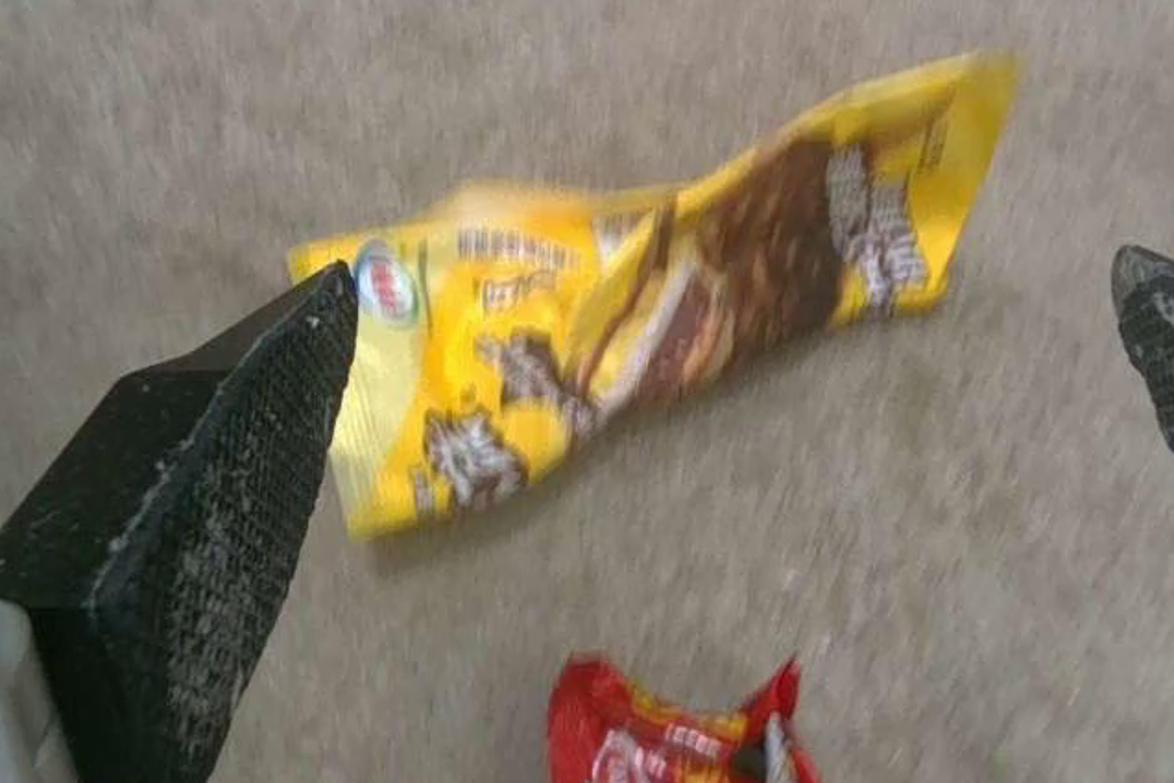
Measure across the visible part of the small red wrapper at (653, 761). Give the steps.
Physical size ≈ 5.7 cm
Edge pixels: (547, 761), (811, 761)
Size in pixels = 811 - 547 = 264 px
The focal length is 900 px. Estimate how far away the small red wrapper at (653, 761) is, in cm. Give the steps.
Distance from the camera = focal length × physical size / size in pixels = 900 × 5.7 / 264 = 19.4 cm
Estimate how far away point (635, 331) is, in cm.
23.5
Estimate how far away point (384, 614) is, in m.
0.21
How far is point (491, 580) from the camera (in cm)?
21.6
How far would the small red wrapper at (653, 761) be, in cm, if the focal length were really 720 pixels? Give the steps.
Distance from the camera = focal length × physical size / size in pixels = 720 × 5.7 / 264 = 15.5 cm
